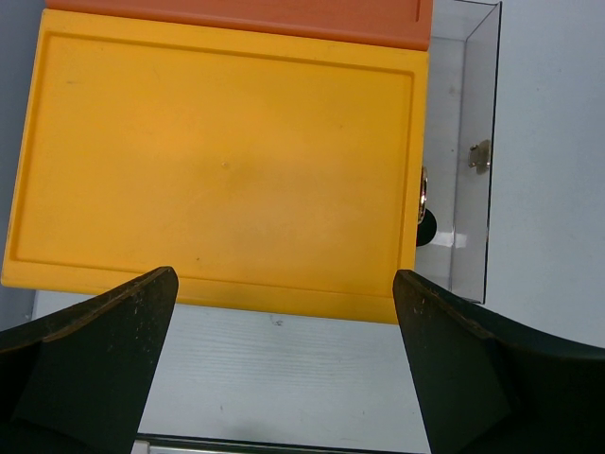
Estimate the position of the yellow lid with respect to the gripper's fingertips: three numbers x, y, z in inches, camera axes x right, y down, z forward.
(-0.9, -2.3, 2.6)
